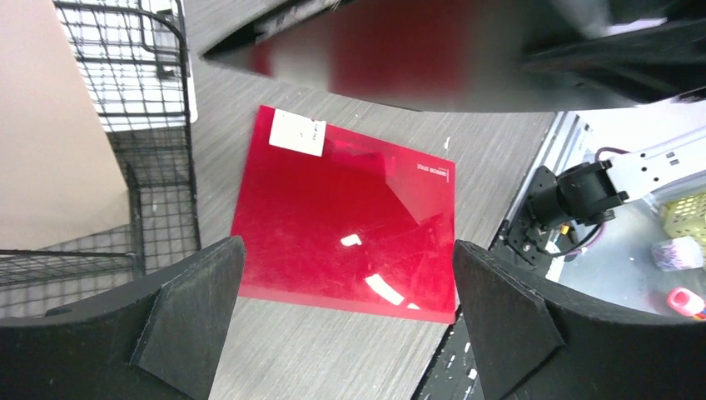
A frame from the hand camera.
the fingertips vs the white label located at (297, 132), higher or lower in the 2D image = lower
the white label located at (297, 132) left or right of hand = left
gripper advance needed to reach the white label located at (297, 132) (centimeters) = 30.7
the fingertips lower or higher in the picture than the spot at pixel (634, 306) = higher
